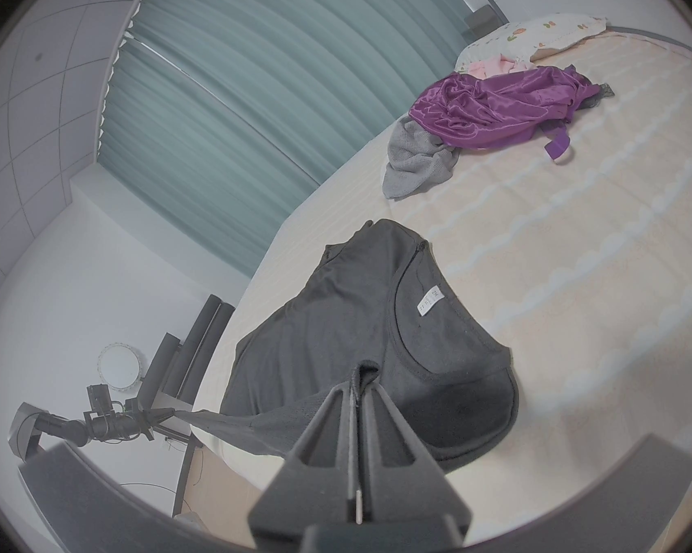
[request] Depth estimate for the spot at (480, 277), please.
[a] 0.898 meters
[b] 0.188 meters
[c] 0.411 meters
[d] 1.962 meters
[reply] b
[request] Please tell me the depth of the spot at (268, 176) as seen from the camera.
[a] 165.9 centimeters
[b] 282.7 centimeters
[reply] a
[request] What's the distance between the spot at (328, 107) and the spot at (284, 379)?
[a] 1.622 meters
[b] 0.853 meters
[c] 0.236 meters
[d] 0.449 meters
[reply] a
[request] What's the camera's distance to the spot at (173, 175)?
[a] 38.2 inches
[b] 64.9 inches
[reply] b
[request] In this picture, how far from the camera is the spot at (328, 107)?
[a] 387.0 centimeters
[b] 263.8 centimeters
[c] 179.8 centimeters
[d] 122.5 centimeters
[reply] d
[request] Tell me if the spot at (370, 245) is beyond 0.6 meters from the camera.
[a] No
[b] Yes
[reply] a
